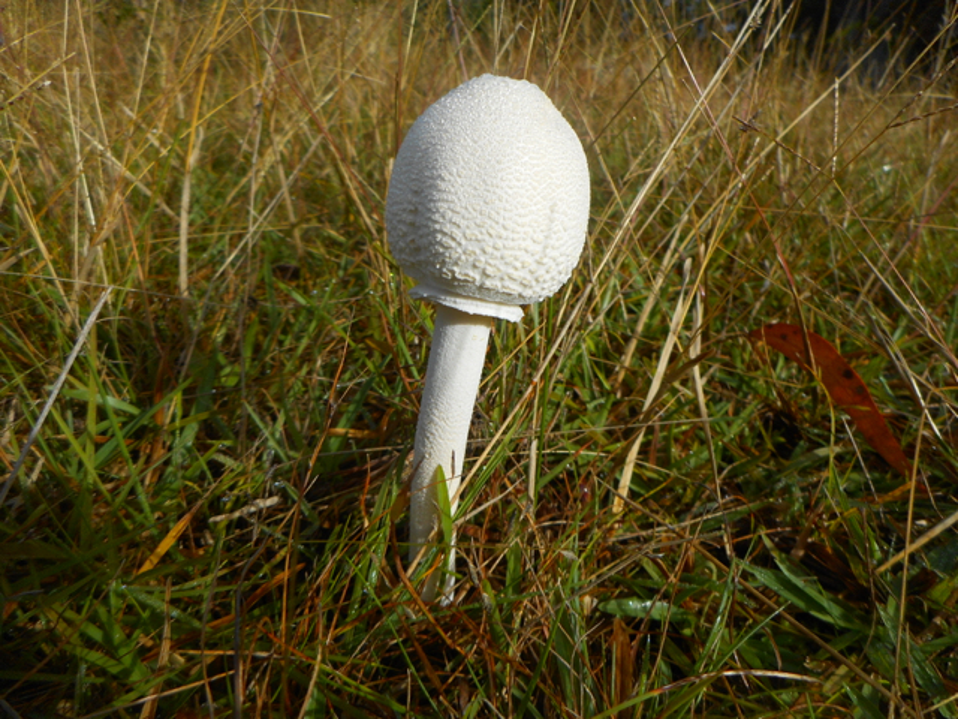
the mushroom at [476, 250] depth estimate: 0.199 metres.
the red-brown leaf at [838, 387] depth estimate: 0.305 metres.
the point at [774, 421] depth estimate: 0.339 metres.
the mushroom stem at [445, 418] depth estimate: 0.235 metres.
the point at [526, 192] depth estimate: 0.196 metres.
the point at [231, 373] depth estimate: 0.324 metres.
